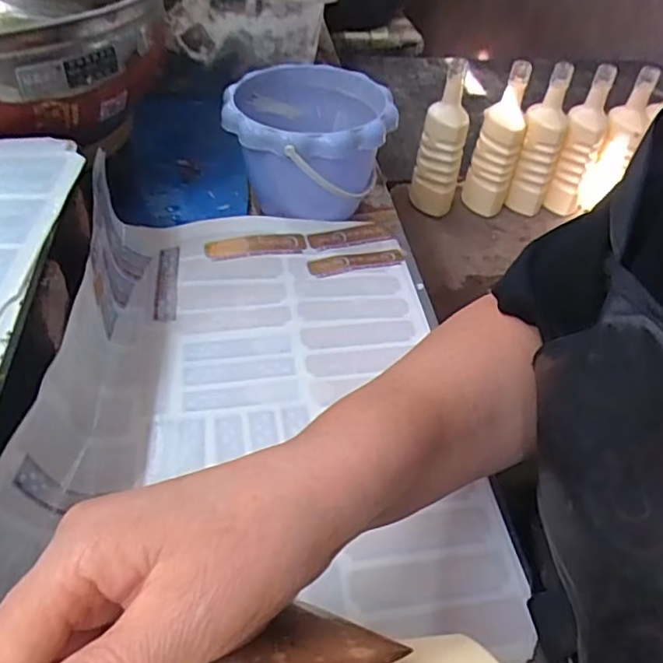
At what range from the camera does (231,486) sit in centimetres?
19.2

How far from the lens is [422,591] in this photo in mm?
342

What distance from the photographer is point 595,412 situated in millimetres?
236

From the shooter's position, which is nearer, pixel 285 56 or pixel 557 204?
pixel 285 56

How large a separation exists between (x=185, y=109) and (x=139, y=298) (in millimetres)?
349

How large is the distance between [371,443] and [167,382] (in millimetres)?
259

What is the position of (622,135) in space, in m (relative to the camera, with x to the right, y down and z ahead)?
(0.509, -0.343, 1.038)

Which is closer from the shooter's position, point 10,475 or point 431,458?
point 431,458

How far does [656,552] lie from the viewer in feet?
0.68

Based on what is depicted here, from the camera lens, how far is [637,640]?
0.22m

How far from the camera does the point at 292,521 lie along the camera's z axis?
0.18m

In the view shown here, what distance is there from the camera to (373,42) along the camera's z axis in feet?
6.57

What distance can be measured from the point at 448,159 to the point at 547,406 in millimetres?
825

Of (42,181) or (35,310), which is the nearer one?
(35,310)

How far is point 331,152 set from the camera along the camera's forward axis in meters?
0.49

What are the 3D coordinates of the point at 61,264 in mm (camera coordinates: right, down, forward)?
(-165, -41, 362)

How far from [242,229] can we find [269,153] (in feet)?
0.23

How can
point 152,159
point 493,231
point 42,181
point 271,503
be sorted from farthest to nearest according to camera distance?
point 493,231 > point 152,159 > point 42,181 > point 271,503

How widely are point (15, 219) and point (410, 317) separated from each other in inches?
11.70

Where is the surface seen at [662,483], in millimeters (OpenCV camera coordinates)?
(116, 53, 209)

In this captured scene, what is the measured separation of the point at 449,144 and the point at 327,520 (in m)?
0.90

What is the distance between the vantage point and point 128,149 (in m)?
0.62

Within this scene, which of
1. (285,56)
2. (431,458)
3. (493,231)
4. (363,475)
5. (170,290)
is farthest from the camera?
(493,231)
